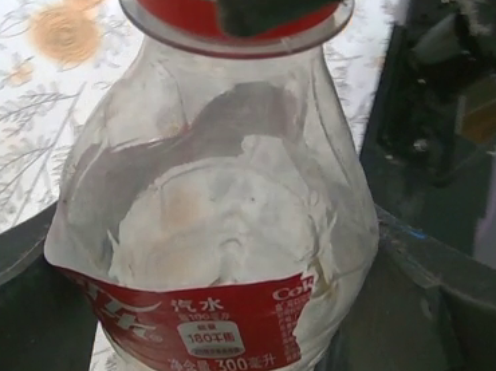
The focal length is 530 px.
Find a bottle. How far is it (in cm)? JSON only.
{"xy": [215, 228], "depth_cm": 8.0}
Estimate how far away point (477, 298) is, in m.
0.07
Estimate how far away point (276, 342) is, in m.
0.09
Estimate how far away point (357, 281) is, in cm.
9.9
